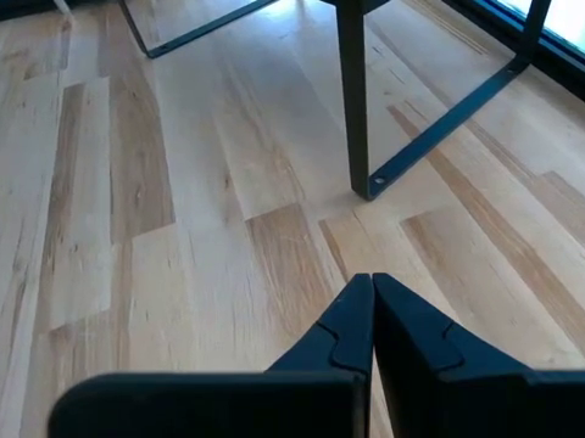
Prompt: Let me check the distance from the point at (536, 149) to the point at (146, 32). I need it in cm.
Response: 44.0cm

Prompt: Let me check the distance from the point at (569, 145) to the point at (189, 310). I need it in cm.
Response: 27.7cm

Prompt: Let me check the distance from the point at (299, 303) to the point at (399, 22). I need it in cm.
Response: 33.5cm

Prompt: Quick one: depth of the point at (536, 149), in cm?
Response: 26.2cm

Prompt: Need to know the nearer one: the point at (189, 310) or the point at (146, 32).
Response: the point at (189, 310)

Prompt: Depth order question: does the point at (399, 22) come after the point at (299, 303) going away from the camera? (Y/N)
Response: Y

